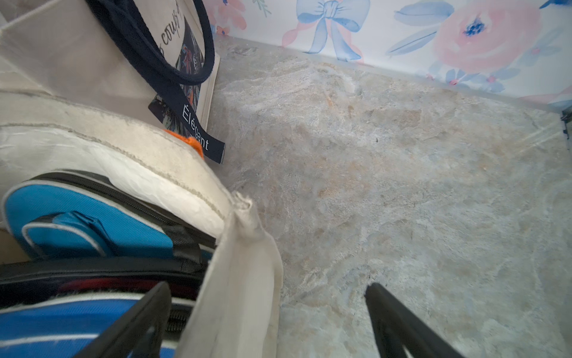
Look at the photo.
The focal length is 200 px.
### For this image, determine the depth of the point at (382, 137).
approx. 38.9 centimeters

### Is the point at (299, 338) or is the point at (269, 14) the farther one from the camera?
the point at (269, 14)

### Give the depth of the point at (299, 167) relative to the camera.
approx. 37.2 centimeters

